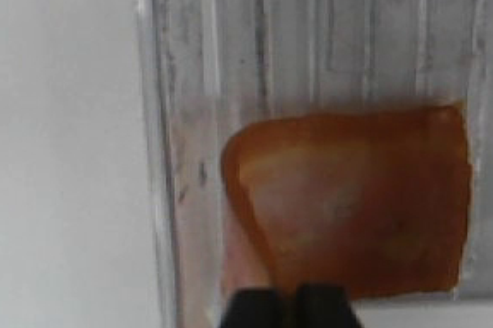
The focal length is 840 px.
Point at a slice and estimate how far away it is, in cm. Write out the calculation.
Location: (353, 202)
Opposite edges: (232, 213), (468, 197)
Size in the image = √((468 - 232)² + (213 - 197)²) = 237 px
True size ≈ 4.9 cm
Distance = focal length × true size / size in the image = 840 × 4.9 / 237 = 17.4 cm
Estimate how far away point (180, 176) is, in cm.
17.9
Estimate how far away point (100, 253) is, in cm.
18.5
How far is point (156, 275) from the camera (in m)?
0.19
